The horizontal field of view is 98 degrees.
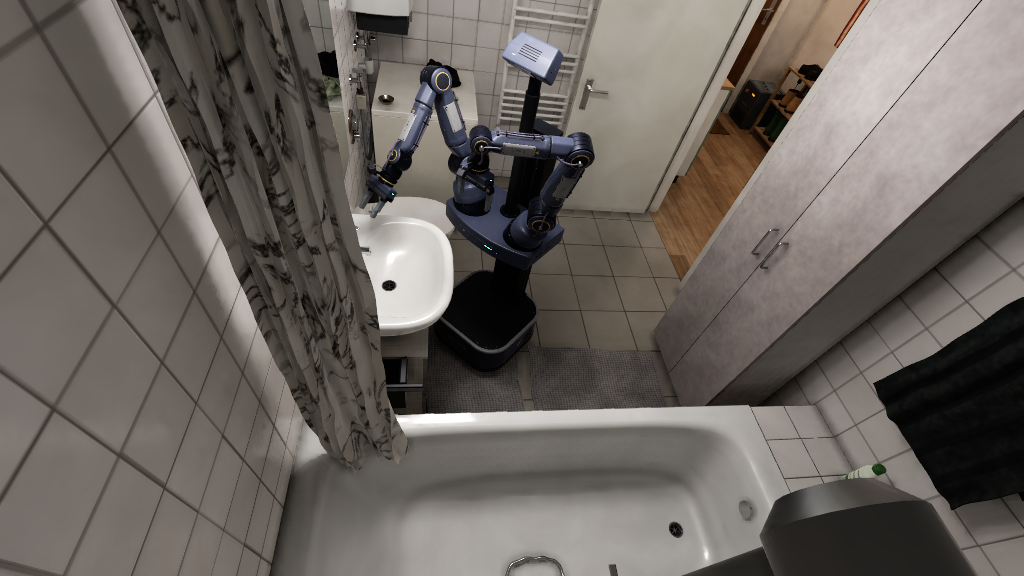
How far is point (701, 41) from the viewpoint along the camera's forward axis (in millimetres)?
2601

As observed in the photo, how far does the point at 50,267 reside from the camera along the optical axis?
51.5 cm

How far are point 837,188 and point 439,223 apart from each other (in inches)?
71.43

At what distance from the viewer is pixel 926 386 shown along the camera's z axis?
1457 millimetres

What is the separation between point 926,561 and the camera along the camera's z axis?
10.1 centimetres

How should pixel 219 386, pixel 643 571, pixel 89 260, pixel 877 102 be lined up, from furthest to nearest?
pixel 643 571 > pixel 877 102 > pixel 219 386 > pixel 89 260

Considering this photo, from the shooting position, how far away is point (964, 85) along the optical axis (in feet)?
3.880

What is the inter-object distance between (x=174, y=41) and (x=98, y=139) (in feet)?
0.534

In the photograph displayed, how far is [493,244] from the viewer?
1803 mm

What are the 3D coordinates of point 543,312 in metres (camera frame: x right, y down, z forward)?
(0.197, 0.153, 2.782)

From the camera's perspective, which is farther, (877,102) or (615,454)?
(615,454)

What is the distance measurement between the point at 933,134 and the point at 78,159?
1.881 metres

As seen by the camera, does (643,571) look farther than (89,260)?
Yes

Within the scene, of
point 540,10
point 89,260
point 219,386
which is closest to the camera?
point 89,260

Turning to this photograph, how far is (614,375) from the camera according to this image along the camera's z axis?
2.554 metres

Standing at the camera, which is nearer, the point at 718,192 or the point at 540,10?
the point at 540,10

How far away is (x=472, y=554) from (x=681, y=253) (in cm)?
252.8

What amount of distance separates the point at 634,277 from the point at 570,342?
2.579 ft

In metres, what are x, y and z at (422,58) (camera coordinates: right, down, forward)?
(-0.577, -1.479, 2.869)

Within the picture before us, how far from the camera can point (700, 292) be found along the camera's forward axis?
2.309 meters

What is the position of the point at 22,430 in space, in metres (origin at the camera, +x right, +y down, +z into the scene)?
(-0.532, 0.155, 0.484)

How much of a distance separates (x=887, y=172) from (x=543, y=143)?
1.069m

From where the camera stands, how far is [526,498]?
190.0cm
